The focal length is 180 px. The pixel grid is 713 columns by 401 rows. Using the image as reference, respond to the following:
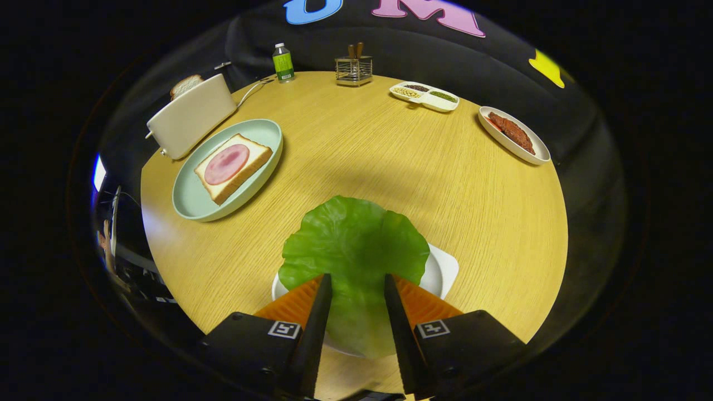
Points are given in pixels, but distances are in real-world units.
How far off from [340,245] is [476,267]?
0.469 feet

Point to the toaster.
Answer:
(192,117)

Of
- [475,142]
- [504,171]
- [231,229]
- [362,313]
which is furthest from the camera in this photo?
[475,142]

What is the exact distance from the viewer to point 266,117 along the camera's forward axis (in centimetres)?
31.3

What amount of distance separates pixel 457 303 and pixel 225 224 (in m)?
0.282

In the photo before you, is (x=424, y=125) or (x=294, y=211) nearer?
(x=294, y=211)

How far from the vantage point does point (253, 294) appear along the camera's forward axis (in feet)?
0.468

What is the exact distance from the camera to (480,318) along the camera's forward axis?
0.060 m

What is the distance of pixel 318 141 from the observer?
0.260 m

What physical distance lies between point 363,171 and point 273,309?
7.67 inches

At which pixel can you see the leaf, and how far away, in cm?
(353,245), 15.2 cm

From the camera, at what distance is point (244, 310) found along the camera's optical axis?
13.1cm

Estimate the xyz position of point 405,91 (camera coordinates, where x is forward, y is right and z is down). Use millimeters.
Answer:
(326, 100, -303)

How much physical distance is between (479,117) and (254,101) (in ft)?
1.931

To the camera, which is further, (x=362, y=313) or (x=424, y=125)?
(x=424, y=125)

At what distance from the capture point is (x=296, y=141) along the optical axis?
0.859 ft

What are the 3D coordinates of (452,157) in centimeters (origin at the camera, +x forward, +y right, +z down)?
(23.5, 13.2, -8.4)

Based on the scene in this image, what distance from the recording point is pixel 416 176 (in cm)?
21.8

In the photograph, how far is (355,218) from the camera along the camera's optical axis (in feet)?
0.526
